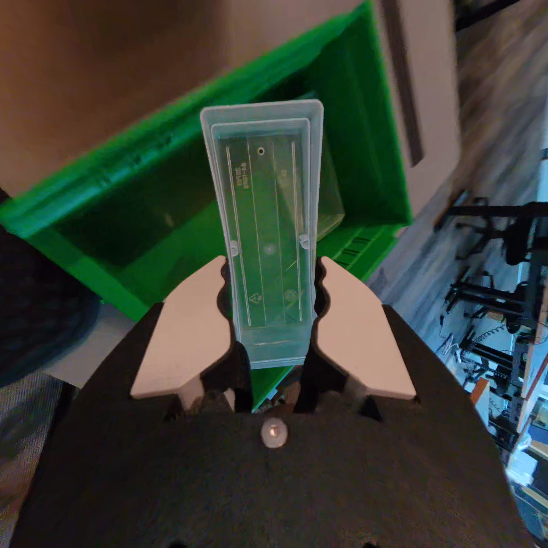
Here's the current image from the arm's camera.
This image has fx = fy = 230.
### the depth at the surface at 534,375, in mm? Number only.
2611

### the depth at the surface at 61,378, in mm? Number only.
208

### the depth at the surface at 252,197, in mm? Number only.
124

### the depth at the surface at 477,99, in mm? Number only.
1930

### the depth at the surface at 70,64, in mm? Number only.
168

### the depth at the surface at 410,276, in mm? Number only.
2027

